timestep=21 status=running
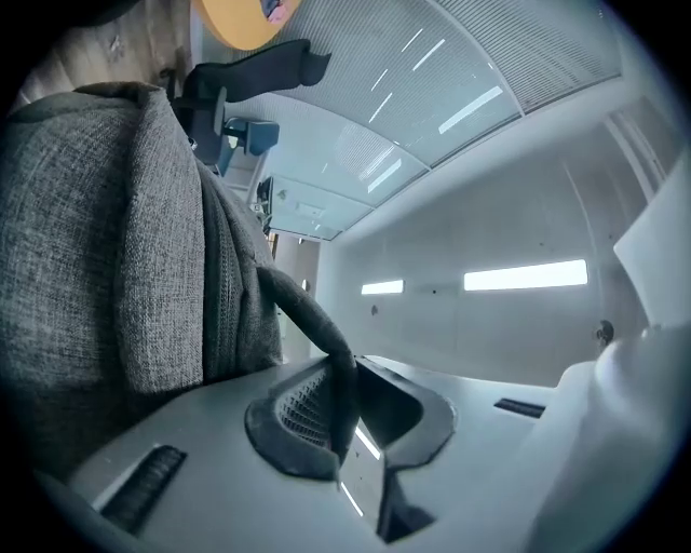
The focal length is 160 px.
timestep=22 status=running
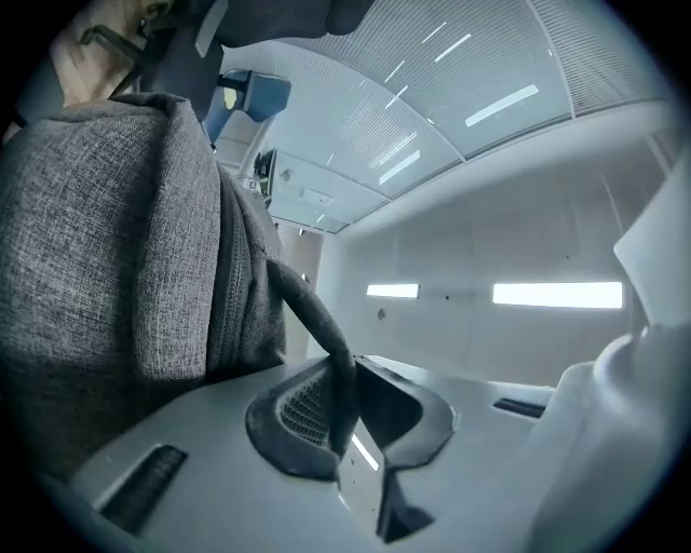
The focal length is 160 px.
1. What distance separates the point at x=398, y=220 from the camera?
Looks like 2.76 meters.
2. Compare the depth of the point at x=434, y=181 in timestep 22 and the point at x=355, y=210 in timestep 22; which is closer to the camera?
The point at x=434, y=181 in timestep 22 is in front.
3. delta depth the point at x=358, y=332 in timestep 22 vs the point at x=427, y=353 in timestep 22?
The point at x=358, y=332 in timestep 22 sits 1.40 meters further back.
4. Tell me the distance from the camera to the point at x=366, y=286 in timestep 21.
Maybe 3.40 meters.
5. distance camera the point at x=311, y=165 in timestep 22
Estimated at 1.65 meters.
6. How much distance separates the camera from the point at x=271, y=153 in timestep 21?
Estimated at 1.44 meters.
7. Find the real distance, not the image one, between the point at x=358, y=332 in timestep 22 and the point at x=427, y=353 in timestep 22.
About 1.80 meters, straight-line.
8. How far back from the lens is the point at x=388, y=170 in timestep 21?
It's about 1.67 meters away.
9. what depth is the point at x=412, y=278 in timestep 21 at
I'd say 3.11 meters.
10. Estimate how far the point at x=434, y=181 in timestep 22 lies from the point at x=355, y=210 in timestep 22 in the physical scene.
Around 1.32 meters.
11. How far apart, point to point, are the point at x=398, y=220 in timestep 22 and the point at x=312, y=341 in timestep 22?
Roughly 3.31 meters.
